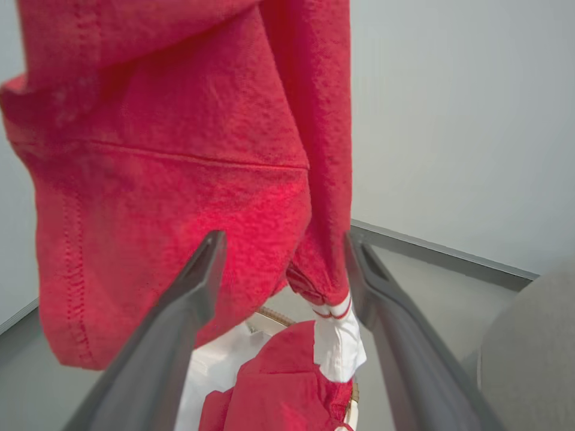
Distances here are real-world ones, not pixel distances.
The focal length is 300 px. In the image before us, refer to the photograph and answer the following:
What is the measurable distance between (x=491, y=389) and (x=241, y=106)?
458mm

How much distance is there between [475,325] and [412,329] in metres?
0.679

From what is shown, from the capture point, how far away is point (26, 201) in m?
0.456

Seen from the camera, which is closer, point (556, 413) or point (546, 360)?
point (556, 413)

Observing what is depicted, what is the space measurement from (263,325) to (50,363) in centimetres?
41.2

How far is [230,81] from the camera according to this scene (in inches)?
4.61

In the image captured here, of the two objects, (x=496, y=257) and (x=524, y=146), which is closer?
(x=524, y=146)

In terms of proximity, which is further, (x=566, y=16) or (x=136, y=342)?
(x=566, y=16)

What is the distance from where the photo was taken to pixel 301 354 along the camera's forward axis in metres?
0.395

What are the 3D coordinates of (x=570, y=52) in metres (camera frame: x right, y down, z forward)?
(0.420, -0.241, 0.429)

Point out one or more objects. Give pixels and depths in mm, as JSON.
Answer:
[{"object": "basket", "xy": [274, 315], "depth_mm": 438}]

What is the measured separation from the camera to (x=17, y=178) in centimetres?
43.6

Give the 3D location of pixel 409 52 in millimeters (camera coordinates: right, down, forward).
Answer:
(212, -284, 513)

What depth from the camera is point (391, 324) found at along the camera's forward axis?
72 millimetres

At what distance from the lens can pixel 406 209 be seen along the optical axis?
67.6 cm

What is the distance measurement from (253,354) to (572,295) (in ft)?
1.362

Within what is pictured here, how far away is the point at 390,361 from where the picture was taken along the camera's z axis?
0.069 meters

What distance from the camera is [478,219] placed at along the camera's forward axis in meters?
0.621
